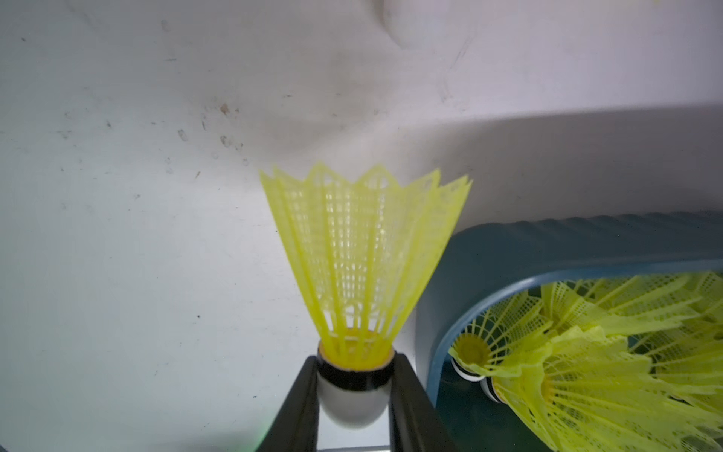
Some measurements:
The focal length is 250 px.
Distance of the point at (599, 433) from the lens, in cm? 13.2 cm
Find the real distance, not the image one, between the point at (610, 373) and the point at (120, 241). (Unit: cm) 29.5 cm
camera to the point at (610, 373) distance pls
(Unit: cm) 13.9 cm
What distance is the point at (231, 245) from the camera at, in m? 0.159 m
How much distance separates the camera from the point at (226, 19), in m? 0.112 m
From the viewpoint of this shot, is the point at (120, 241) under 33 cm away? yes
